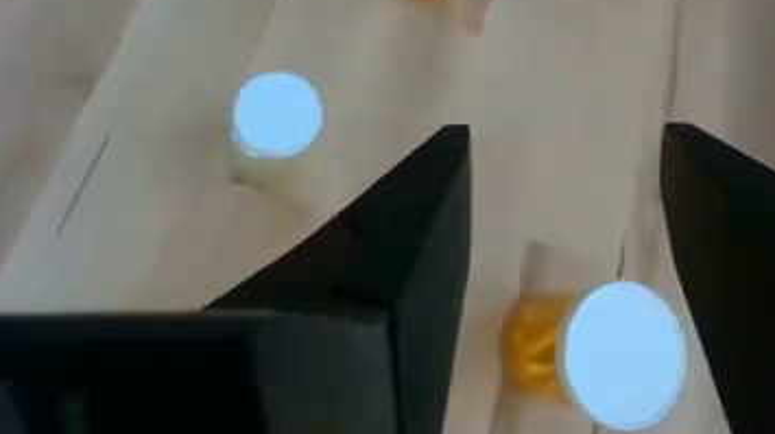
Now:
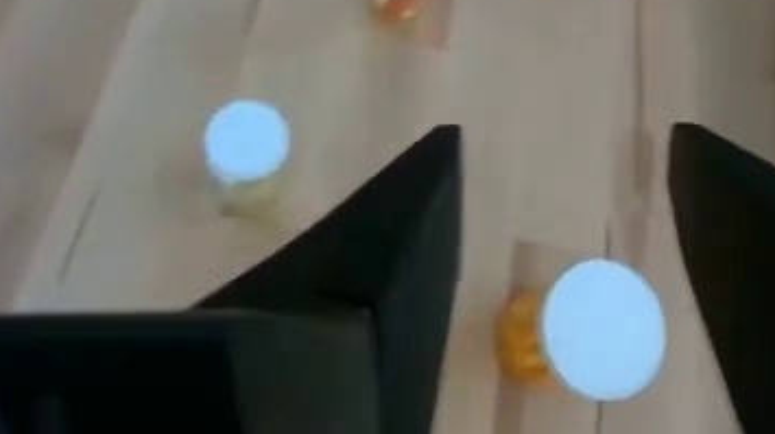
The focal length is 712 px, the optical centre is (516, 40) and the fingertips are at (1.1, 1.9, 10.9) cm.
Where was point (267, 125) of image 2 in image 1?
[301, 98]
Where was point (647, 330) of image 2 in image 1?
[665, 355]
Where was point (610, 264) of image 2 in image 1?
[637, 287]
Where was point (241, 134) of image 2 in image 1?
[272, 106]
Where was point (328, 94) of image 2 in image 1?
[355, 66]
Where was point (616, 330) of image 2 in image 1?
[634, 353]
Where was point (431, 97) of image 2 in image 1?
[459, 81]
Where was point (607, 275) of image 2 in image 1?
[633, 299]
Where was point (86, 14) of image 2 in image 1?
out of view
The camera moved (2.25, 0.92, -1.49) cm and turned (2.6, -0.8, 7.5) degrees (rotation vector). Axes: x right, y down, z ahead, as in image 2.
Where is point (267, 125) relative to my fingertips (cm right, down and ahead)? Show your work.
Match in image 1: (301, 98)
Lens distortion: small
With the camera's turn undone = (301, 98) rotated by (-2.6, 0.8, -7.5) degrees = (322, 157)
Disparity in x = 322 - 267 = 55 px
Pixels from centre = 322 - 516 = -194 px
Depth = (focal length * move right - pixels from centre * move ahead) / disparity = (712 * 2.25 - (-194) * (-1.49)) / 55 = (1602 - 289.06) / 55 = 1312.94 / 55 = 23.9 cm
Right of the camera = (x - centre x) * depth / focal length = (267 - 516) * 23.9 / 712 = -8.4 cm
Down from the camera = (y - centre y) * depth / focal length = (125 - 40) * 23.9 / 712 = 2.9 cm
Offset = (right, down, depth) - fingertips = (-8.4, 2.9, 23.9) - (1.1, 1.9, 10.9) = (-9.5, 1.0, 13.0) cm
Would closing now pinch that exact spot? no
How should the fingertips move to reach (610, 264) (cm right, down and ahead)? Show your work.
Match in image 1: (637, 287)
Lens distortion: small
With the camera's turn undone = (637, 287) rotated by (-2.6, 0.8, -7.5) degrees = (683, 305)
Disparity in x = 683 - 610 = 73 px
Pixels from centre = 683 - 516 = 167 px
Depth = (focal length * move right - pixels from centre * move ahead) / disparity = (712 * 2.25 - 167 * (-1.49)) / 73 = (1602 - (-248.83)) / 73 = 1850.83 / 73 = 25.4 cm
Right of the camera = (x - centre x) * depth / focal length = (610 - 516) * 25.4 / 712 = 3.4 cm
Down from the camera = (y - centre y) * depth / focal length = (264 - 40) * 25.4 / 712 = 8.0 cm
Offset = (right, down, depth) - fingertips = (3.4, 8.0, 25.4) - (1.1, 1.9, 10.9) = (2.3, 6.1, 14.5) cm
Would closing now pinch that exact spot? no
